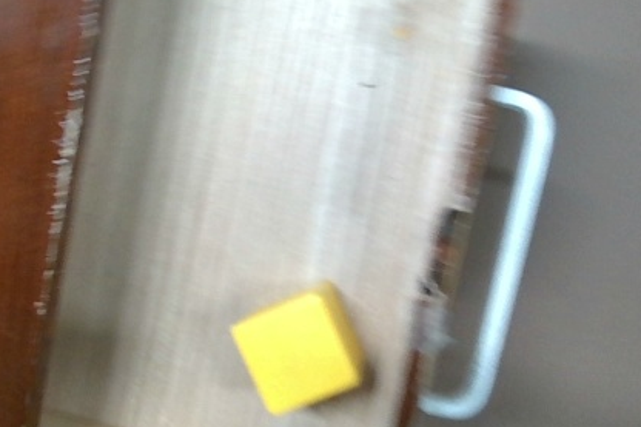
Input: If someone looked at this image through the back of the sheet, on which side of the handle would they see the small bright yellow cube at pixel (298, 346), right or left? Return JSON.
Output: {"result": "right"}
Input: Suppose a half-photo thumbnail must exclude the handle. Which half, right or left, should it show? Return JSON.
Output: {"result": "left"}
